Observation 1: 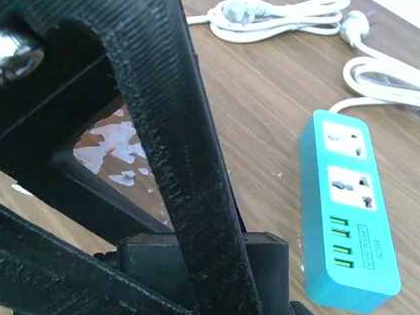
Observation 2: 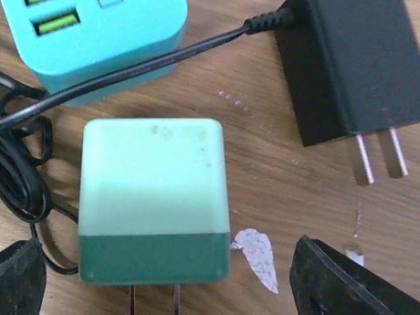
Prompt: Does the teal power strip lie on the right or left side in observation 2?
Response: Left.

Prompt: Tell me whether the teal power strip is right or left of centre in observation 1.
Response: Right.

